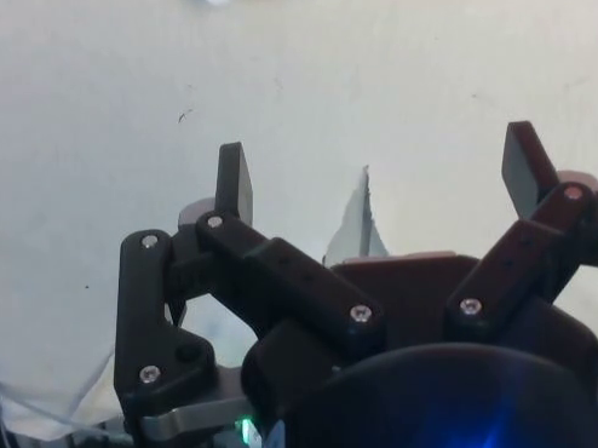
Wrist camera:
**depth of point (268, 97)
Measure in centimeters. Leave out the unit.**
57.7

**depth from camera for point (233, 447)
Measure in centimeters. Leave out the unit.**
82.3

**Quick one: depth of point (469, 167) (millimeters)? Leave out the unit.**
624

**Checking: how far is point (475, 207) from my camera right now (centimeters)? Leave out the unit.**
65.1

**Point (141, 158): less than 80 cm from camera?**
yes

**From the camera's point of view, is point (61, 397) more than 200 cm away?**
no

